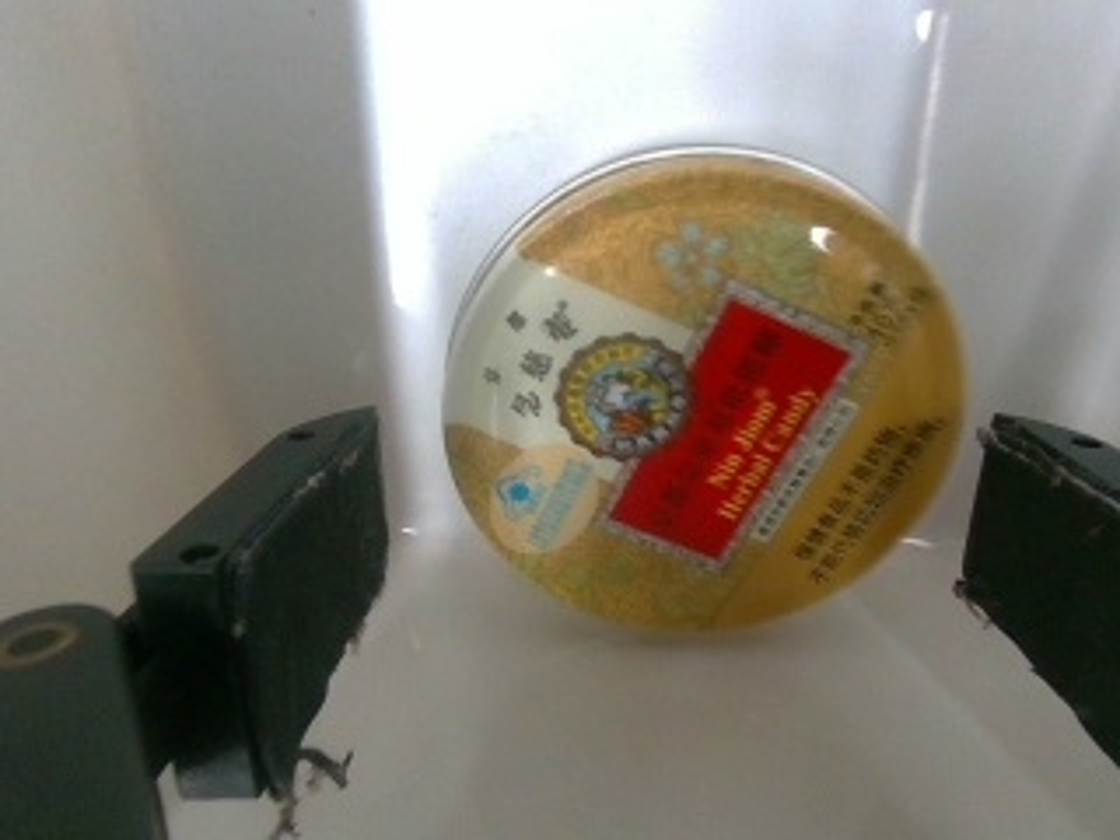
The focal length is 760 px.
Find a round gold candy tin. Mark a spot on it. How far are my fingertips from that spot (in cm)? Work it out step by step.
Where the fingertips would meet: pixel (661, 463), depth ≈ 11.2 cm
Round gold candy tin: pixel (708, 390), depth ≈ 9.8 cm
Forward = object depth − fingertip depth = 9.8 − 11.2 = -1.4 cm
Right of the fingertips ≈ 0.5 cm
Down from the fingertips ≈ -1.0 cm
Distance = √(forward² + right² + down²) = √((-1.4)² + 0.5² + (-1.0)²) = 1.8 cm
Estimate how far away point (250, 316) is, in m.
0.125
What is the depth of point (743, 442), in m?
0.101
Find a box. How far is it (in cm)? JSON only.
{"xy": [75, 264], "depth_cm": 12.1}
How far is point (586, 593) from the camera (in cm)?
11.3
